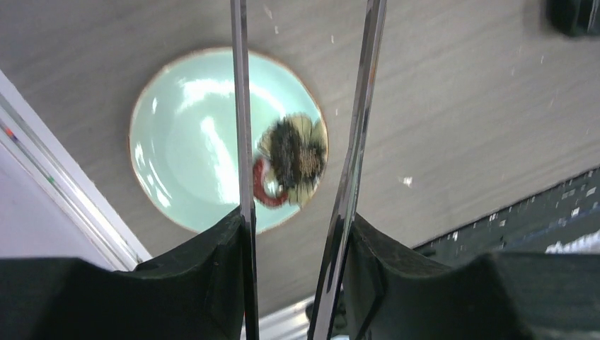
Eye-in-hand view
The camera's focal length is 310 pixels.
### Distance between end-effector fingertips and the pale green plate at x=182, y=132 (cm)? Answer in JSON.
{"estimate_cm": 20.6}

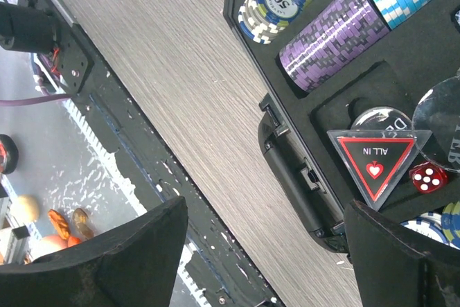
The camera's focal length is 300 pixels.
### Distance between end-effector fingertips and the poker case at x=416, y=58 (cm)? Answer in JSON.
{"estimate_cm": 13.4}

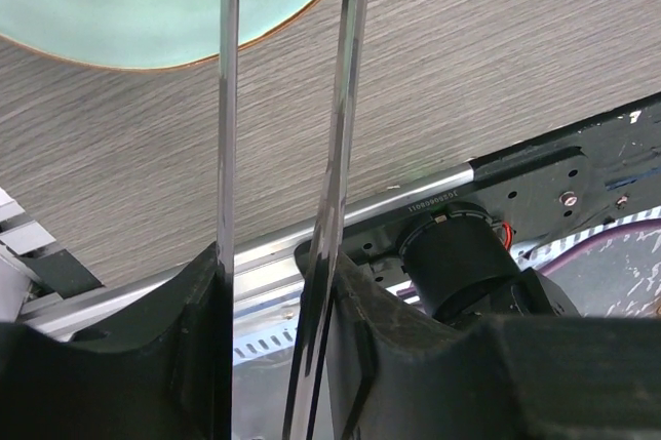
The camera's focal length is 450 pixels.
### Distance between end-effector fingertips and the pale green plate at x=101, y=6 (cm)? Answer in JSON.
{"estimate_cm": 11.7}

